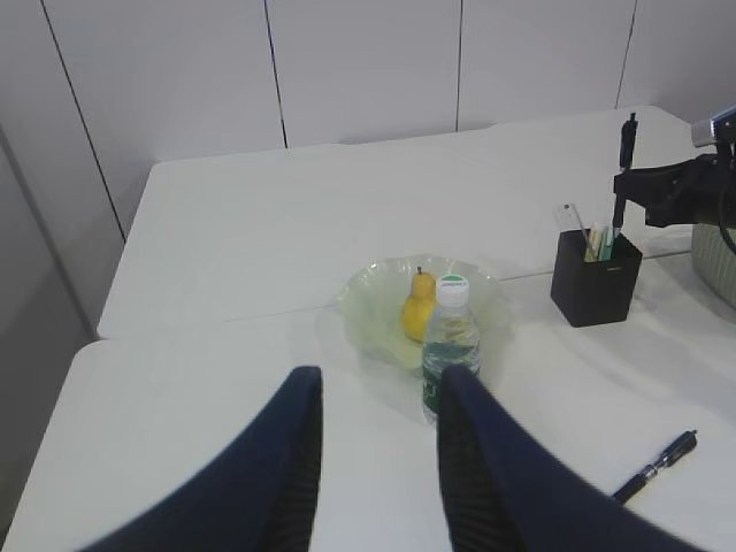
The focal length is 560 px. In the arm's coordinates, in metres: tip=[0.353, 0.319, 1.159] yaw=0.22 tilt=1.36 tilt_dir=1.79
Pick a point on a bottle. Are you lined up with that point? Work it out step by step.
Bottle: at (451, 336)
Going straight down, the gripper lands: below the image
Error right in the image ≈ 0.072 m
Error up in the image ≈ 0.330 m
Image right, in the arm's axes = (cos(yaw), sin(yaw)) = (cos(0.22), sin(0.22)) = (0.976, 0.218)
Image up, in the arm's axes = (-sin(yaw), cos(yaw)) = (-0.218, 0.976)
Move = error right × image right + error up × image up = 0.072 × (0.976, 0.218) + 0.330 × (-0.218, 0.976) = (-0.002, 0.338) m
Goal = tip + move = (0.353, 0.319) + (-0.002, 0.338) = (0.351, 0.657) m
Distance to move = √((-0.002)² + 0.338²) = 0.338 m
Lined up (within 0.02 m)? 0.338 ≥ 0.02, so no
